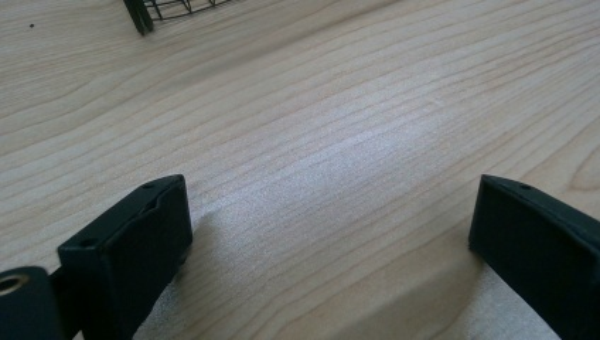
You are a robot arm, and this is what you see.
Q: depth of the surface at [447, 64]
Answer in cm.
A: 14 centimeters
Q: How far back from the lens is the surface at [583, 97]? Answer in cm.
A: 13 centimeters
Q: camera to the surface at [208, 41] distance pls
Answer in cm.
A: 14 centimeters
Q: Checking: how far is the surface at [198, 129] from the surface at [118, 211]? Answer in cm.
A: 6 centimeters
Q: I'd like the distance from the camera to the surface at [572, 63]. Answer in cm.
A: 14 centimeters
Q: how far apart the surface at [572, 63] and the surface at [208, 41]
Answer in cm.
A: 16 centimeters
